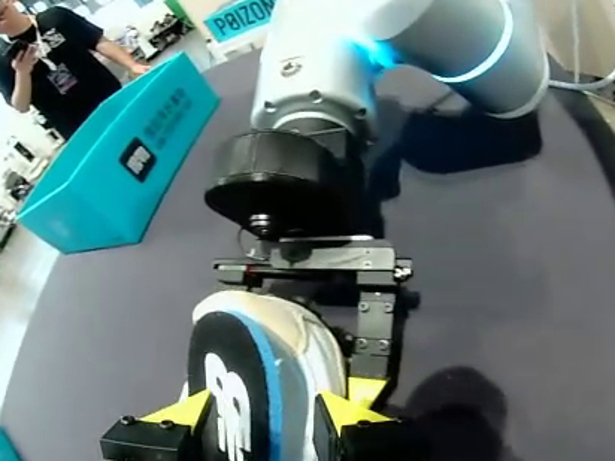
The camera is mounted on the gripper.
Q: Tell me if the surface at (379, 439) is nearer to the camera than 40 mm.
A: no
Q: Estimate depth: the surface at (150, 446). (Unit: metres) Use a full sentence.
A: The distance between the lens and the surface at (150, 446) is 0.063 m.
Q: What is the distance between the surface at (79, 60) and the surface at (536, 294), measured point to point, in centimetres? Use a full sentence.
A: The surface at (536, 294) lies at a distance from the surface at (79, 60) of about 156.2 cm.
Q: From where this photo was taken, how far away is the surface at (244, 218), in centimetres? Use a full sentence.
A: The surface at (244, 218) has a depth from the camera of 16.6 cm.
